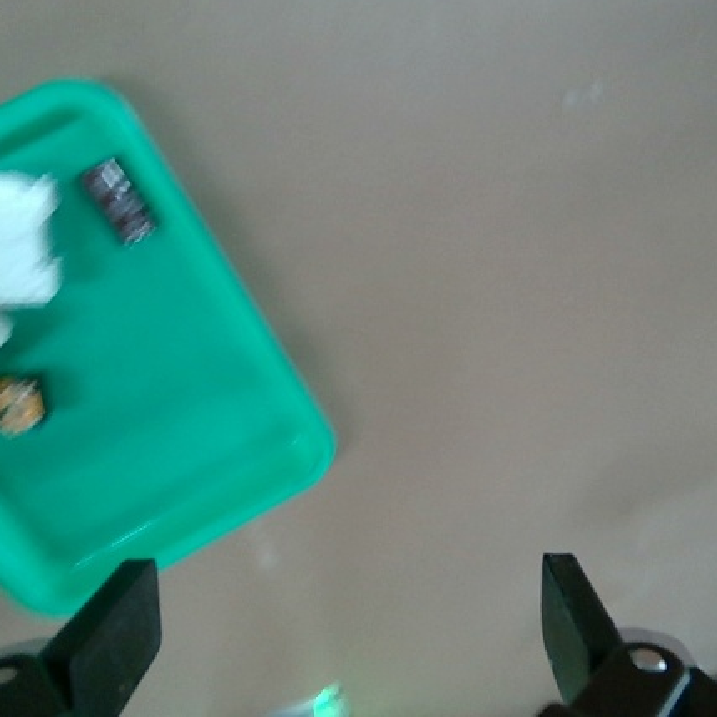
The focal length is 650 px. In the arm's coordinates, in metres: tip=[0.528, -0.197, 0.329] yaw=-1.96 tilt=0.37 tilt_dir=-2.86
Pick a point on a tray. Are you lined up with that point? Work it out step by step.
Tray: at (183, 428)
Spot straight below the gripper: (268, 246)
Offset right in the image ≈ -0.078 m
Offset up in the image ≈ -0.137 m
Image right, in the arm's axes = (cos(yaw), sin(yaw)) = (cos(-1.96), sin(-1.96)) = (-0.379, -0.925)
Image up, in the arm's axes = (-sin(yaw), cos(yaw)) = (0.925, -0.379)
Move = offset right × image right + offset up × image up = -0.078 × (-0.379, -0.925) + (-0.137) × (0.925, -0.379) = (-0.097, 0.124) m
New position = tip + move = (0.528, -0.197) + (-0.097, 0.124) = (0.431, -0.073) m
Distance to move = √((-0.097)² + 0.124²) = 0.157 m
Lined up (within 0.02 m)? 0.157 ≥ 0.02, so no
